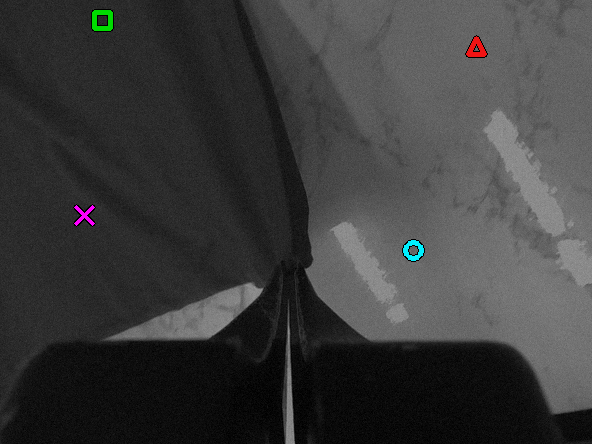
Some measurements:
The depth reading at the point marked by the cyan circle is 18.2 cm.
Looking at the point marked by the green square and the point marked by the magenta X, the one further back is the point marked by the magenta X.
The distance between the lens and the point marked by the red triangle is 14.4 cm.
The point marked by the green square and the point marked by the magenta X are 12.9 cm apart.
